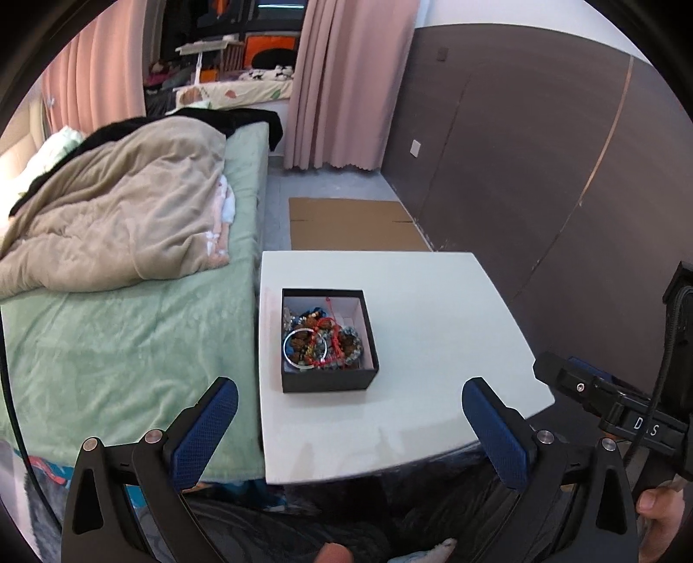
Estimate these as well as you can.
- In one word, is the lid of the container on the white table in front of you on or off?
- off
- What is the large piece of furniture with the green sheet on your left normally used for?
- sleeping on
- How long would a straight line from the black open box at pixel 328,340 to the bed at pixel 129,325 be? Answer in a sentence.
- I get 30.9 centimeters.
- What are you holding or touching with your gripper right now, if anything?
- nothing
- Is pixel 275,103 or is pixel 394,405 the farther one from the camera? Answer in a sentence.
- Pixel 275,103 is the more distant one.
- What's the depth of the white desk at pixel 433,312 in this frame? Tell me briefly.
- Estimated at 42.1 centimeters.
